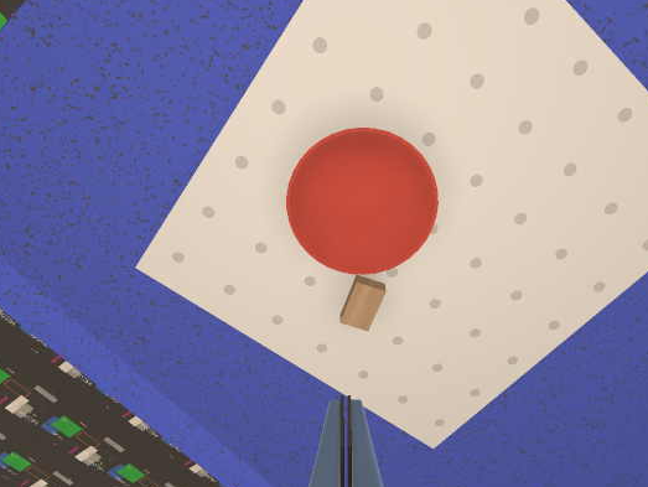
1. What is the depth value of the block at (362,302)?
about 39.2 centimeters
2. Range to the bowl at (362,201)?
about 36.8 centimeters
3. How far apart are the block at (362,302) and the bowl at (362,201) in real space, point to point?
about 10.1 centimeters
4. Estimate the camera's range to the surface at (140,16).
about 32.9 centimeters
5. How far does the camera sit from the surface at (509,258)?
about 38.4 centimeters
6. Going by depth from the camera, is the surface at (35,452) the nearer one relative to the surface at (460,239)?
no
